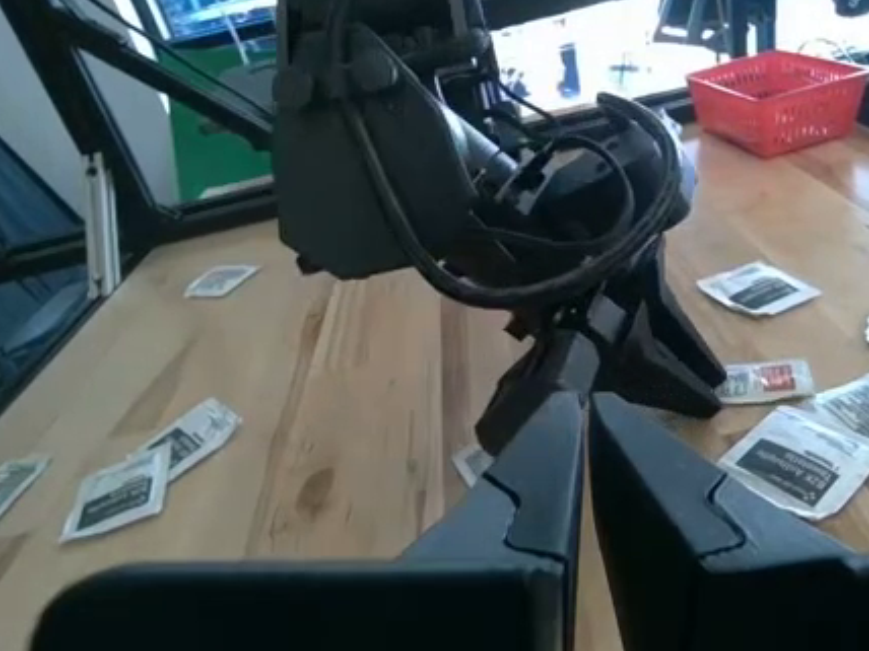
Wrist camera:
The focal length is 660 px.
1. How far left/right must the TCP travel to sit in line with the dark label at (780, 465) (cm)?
9.6 right
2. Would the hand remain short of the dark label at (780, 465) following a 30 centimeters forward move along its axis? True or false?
False
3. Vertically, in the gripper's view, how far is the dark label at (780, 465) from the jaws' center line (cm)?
10.7 down
